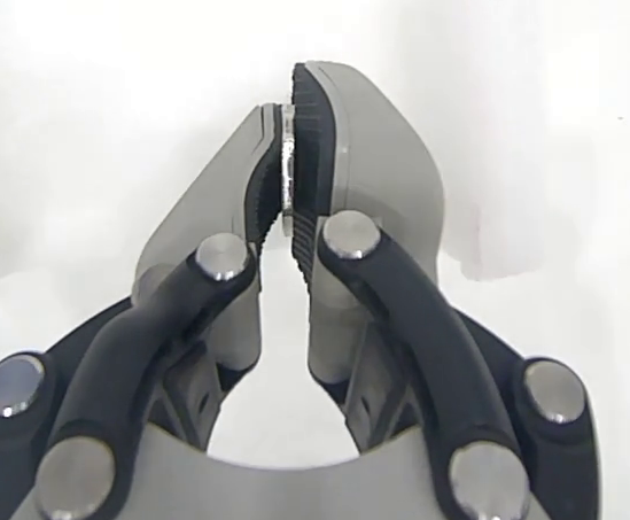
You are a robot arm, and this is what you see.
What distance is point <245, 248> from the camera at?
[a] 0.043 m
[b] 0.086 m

b

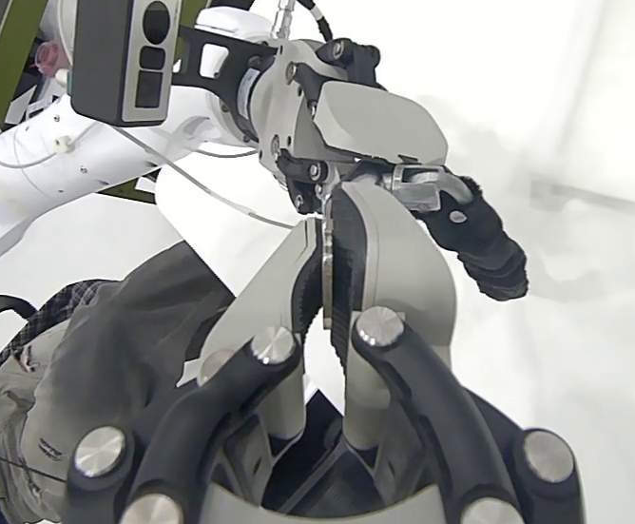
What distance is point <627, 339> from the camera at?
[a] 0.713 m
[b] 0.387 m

b

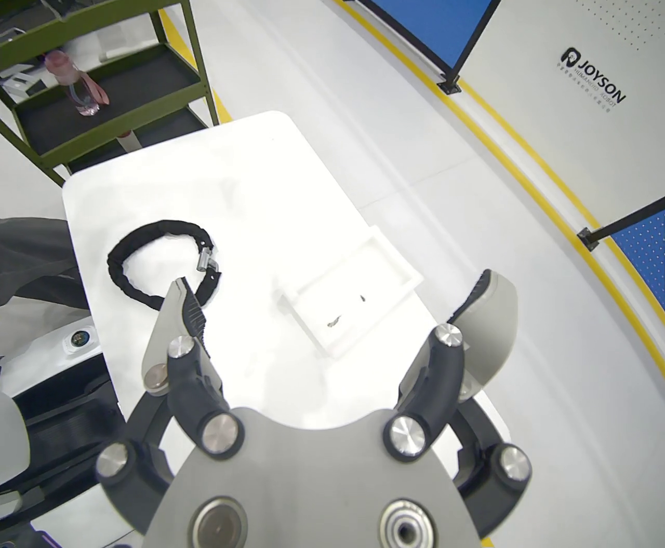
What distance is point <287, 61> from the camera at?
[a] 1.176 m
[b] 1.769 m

b

